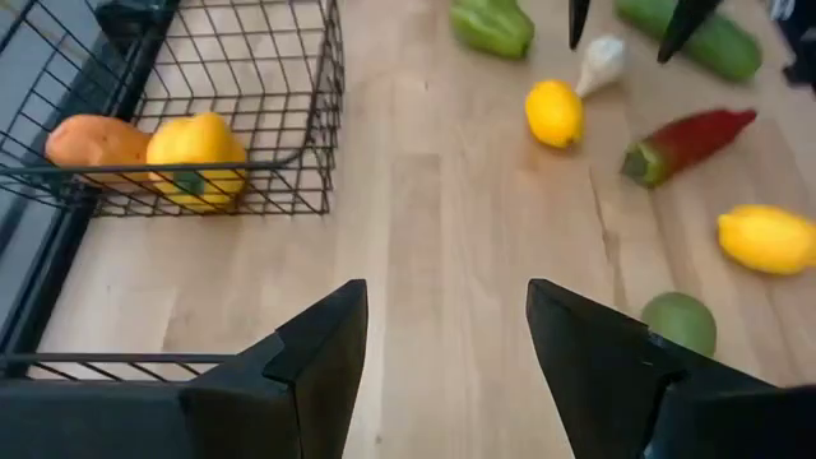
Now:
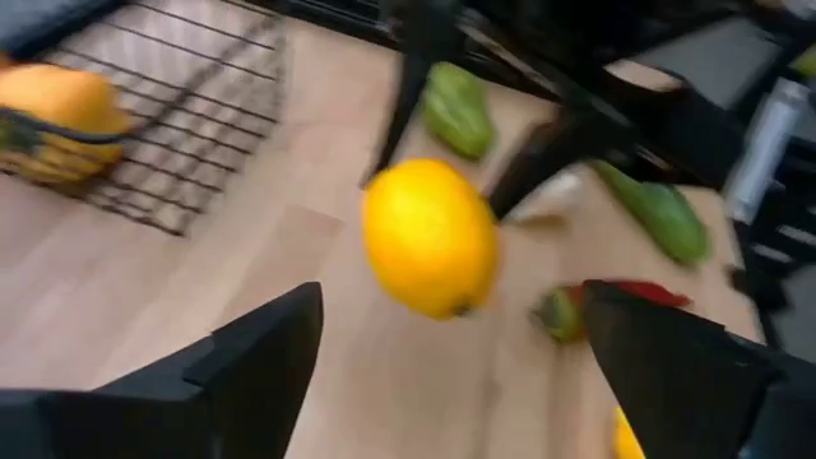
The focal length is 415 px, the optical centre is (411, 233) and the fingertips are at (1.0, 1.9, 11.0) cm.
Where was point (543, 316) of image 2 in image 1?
[629, 173]
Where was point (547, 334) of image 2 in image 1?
[638, 185]
